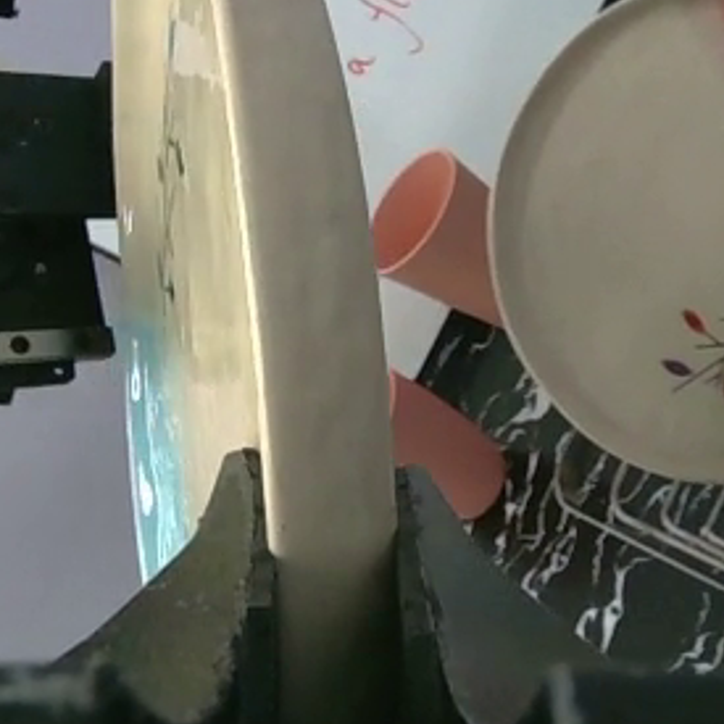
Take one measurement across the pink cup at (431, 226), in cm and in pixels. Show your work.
Real size ≈ 9.2 cm
Endpoints: (424, 154), (439, 301)
Size in the image = √((439 − 424)² + (301 − 154)²) = 148 px
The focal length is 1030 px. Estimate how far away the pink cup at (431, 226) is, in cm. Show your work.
Distance = focal length × real size ÷ size in the image = 1030 × 9.2 ÷ 148 = 64.0 cm
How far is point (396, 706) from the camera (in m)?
0.107
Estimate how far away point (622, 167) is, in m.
0.422
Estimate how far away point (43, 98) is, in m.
0.325
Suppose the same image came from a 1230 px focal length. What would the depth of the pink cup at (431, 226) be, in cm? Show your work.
Distance = focal length × real size ÷ size in the image = 1230 × 9.2 ÷ 148 = 76.5 cm
